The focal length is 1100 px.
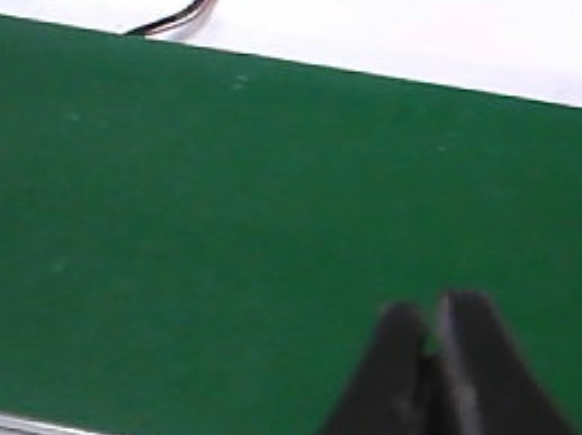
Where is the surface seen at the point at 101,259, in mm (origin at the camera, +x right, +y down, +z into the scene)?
(-61, 13, 373)

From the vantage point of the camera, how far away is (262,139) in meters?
0.390

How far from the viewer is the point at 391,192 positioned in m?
0.374

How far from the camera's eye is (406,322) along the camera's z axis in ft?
0.352

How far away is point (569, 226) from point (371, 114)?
0.266ft

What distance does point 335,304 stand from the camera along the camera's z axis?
35.5 centimetres

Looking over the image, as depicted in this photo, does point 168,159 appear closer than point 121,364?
No

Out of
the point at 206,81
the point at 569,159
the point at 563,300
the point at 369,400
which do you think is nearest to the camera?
the point at 369,400

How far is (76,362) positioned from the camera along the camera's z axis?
355 mm

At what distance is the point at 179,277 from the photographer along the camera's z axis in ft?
1.200

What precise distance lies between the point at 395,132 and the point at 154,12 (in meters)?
0.183

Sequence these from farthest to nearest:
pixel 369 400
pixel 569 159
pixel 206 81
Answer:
pixel 206 81
pixel 569 159
pixel 369 400

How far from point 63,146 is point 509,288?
16.3 centimetres

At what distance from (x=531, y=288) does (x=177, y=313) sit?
0.369 feet

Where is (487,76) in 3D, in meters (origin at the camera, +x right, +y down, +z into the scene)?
(0.088, -0.062, 0.484)

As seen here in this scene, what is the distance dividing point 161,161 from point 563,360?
0.499ft

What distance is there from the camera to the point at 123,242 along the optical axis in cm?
37.5

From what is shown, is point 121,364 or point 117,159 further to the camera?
point 117,159

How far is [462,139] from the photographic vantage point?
0.381 meters

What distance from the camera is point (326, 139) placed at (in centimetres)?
38.7

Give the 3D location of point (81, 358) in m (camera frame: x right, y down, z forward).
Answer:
(-0.063, 0.042, 0.355)

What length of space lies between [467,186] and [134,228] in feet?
0.367

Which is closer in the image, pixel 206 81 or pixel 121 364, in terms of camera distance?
pixel 121 364
